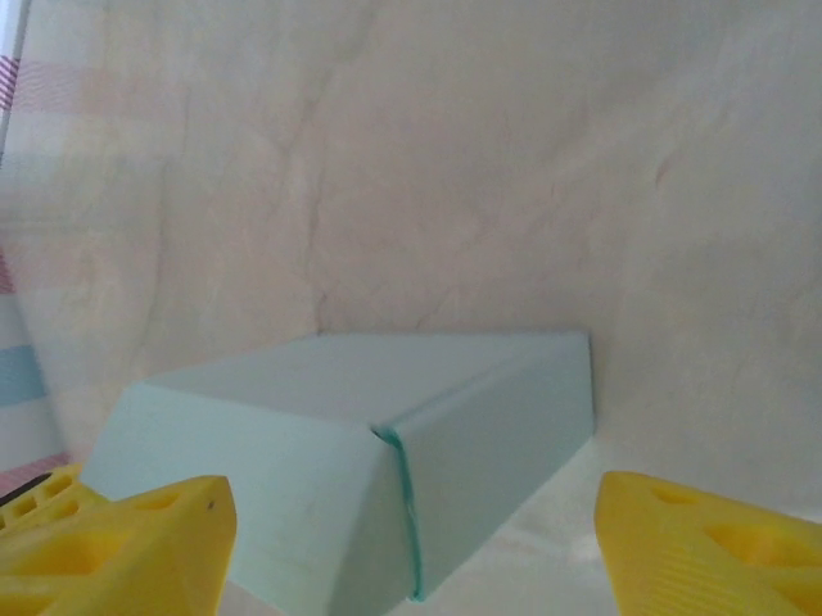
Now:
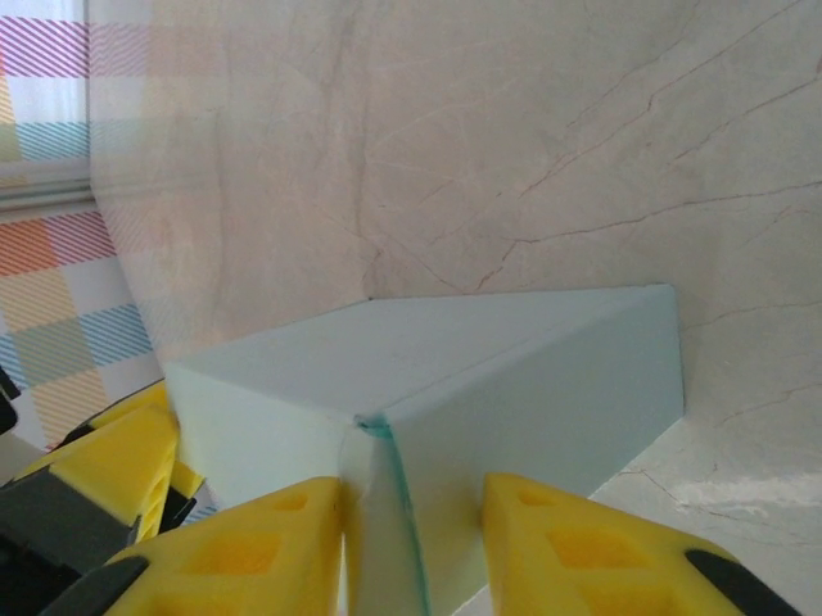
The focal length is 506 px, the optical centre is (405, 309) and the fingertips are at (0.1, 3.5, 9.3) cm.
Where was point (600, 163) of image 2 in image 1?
[516, 232]
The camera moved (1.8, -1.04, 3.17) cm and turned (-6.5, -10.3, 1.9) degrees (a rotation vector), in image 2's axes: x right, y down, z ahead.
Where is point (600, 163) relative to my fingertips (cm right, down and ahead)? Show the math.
Match in image 1: (516, 232)
Lens distortion: small
Corrected for the turn = (516, 232) rotated by (6.5, 10.3, -1.9) degrees = (617, 160)
Shift in x = 617 − 600 = 17 px
Pixels from centre = 617 − 405 = 212 px
Depth = (focal length × move right − pixels from centre × move ahead) / shift = (506 × 1.8 − 212 × 3.17) / 17 = (910.8 − 672.04) / 17 = 238.76 / 17 = 14.0 cm
Right of the camera = (x − centre x) × depth / focal length = (600 − 405) × 14.0 / 506 = 5.4 cm
Down from the camera = (y − centre y) × depth / focal length = (163 − 309) × 14.0 / 506 = -4.0 cm
From the fingertips = (right, down, depth) − fingertips = (5.4, -4.0, 14.0) − (0.1, 3.5, 9.3) = (5.3, -7.5, 4.7) cm
Between the fingers? no
